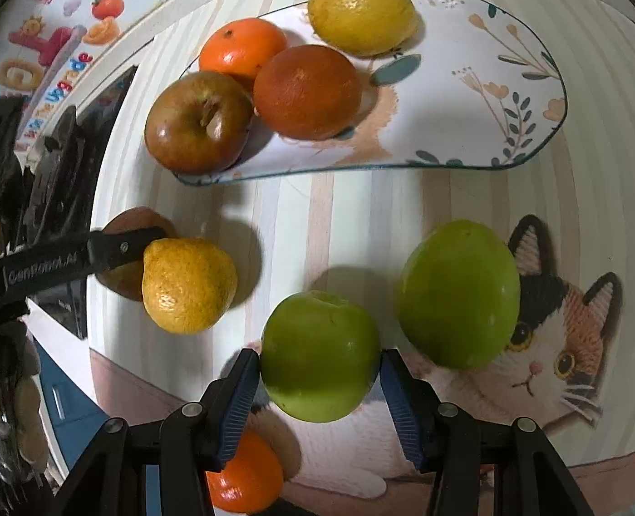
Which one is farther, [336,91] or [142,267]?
[142,267]

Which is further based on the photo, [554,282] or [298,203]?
[298,203]

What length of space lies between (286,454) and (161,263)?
143 mm

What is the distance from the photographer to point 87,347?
0.257m

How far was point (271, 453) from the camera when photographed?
14.0cm

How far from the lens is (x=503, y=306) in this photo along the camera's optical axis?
0.271 feet

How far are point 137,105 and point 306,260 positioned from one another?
11.95 inches

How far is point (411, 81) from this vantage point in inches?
5.42

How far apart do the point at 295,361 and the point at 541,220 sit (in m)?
0.142

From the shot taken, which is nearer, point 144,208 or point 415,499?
point 415,499

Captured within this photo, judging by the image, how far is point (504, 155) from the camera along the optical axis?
10.3 cm

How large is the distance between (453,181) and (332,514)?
23.0cm

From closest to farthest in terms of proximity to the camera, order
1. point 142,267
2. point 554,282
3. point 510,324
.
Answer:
point 510,324
point 554,282
point 142,267

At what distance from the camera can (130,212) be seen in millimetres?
155

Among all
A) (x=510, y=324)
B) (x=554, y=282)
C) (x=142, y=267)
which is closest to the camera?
(x=510, y=324)

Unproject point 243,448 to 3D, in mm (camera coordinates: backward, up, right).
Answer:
(-130, -109, -44)

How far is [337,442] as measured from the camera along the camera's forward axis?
5.59 inches

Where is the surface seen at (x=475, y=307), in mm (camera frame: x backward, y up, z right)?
(-84, -16, 54)

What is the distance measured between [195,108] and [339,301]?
119 mm

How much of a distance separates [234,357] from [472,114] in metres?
0.208

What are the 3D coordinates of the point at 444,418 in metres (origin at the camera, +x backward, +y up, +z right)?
(-0.064, -0.045, 0.036)

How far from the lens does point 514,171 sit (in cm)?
12.1

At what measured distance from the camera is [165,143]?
12.5cm
